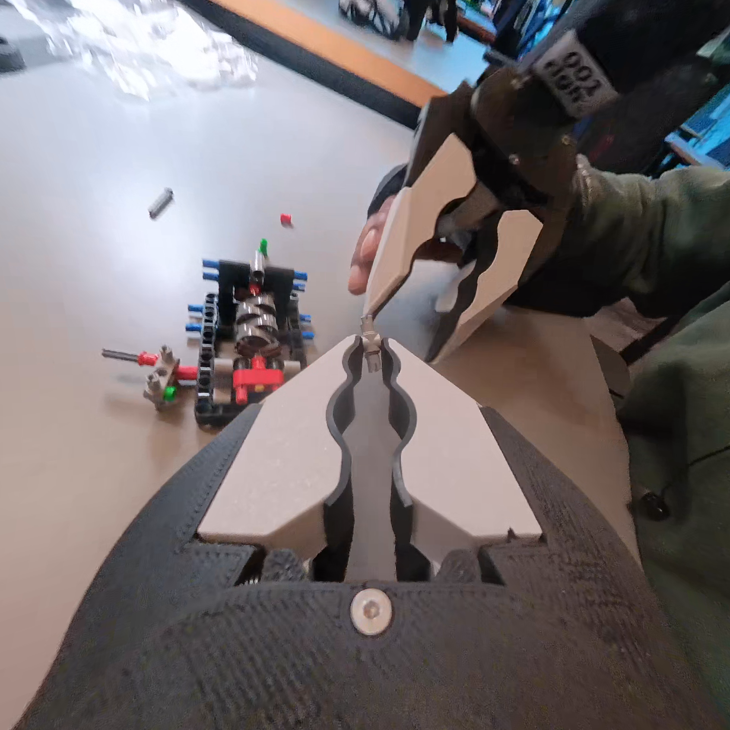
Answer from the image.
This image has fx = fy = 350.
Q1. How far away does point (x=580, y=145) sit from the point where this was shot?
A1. 100.5 cm

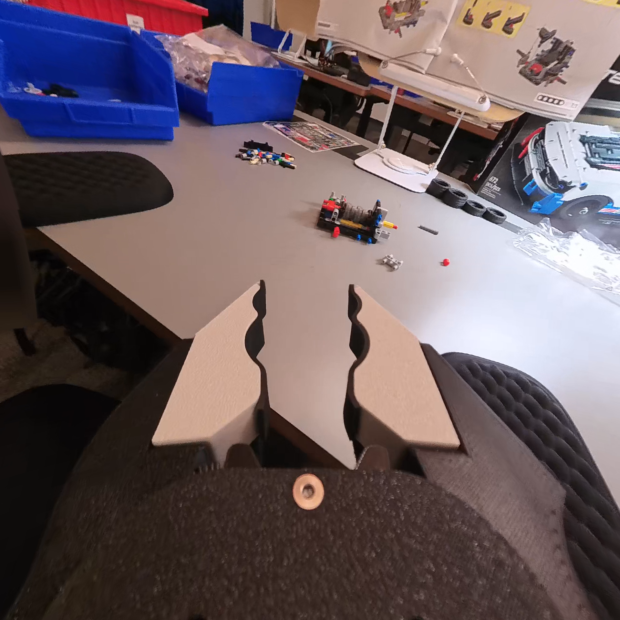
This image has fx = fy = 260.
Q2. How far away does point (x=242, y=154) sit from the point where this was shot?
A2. 46.1 cm

